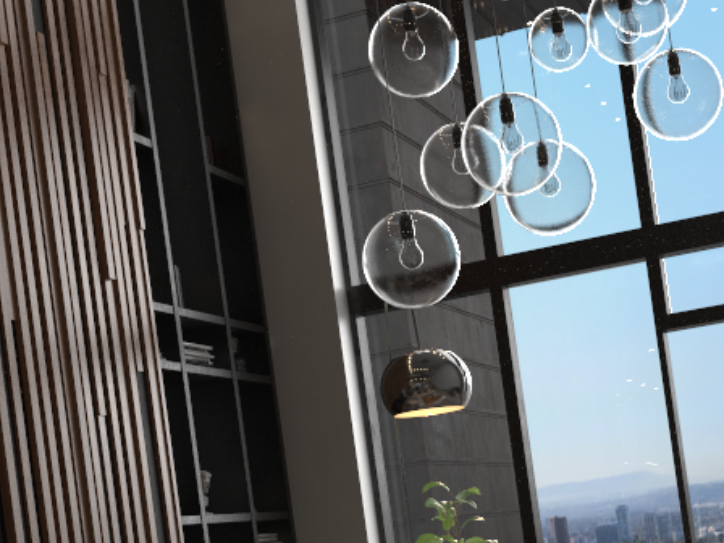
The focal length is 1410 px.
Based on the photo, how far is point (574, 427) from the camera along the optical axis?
7.44 meters

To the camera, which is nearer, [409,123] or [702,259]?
[702,259]

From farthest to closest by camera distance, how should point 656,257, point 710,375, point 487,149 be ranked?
point 710,375 > point 656,257 > point 487,149

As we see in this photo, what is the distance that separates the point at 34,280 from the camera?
18.9 feet

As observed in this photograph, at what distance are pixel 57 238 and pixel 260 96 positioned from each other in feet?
8.05

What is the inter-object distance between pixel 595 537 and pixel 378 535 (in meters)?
1.20

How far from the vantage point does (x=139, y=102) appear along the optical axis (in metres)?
7.24

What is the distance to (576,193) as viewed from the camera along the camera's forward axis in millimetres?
3594

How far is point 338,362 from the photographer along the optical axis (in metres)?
7.73

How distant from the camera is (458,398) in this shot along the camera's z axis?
4822mm

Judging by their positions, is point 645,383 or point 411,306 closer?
point 411,306

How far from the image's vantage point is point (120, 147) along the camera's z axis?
656cm

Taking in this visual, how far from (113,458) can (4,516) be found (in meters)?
0.79

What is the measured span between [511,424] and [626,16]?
14.5 ft

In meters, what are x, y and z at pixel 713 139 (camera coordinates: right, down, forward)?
(1.81, -0.67, 7.37)

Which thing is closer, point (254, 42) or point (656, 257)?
point (656, 257)

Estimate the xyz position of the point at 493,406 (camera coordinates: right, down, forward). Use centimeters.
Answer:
(71, 72, 763)

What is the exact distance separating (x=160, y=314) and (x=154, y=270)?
0.79 feet

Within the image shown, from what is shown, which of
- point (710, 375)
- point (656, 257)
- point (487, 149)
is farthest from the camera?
point (710, 375)

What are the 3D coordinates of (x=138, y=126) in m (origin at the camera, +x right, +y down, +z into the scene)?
(-1.08, -0.68, 7.23)

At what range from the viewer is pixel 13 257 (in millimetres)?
5620

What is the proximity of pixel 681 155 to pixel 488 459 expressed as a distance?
74.3 inches

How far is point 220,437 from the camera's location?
7.41 m
